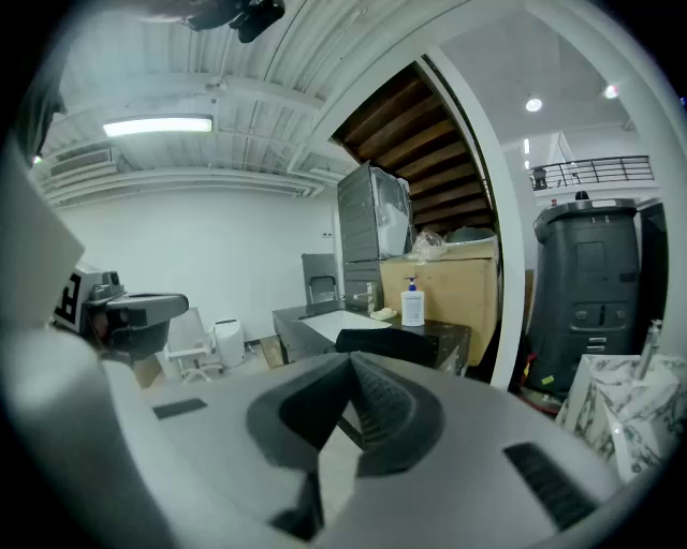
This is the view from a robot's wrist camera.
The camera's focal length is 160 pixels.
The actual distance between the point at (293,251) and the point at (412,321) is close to 2.57 m.
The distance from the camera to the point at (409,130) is 1.39 m.
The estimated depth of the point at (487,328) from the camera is 0.50 m.
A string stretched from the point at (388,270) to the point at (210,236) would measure 2.63 m.
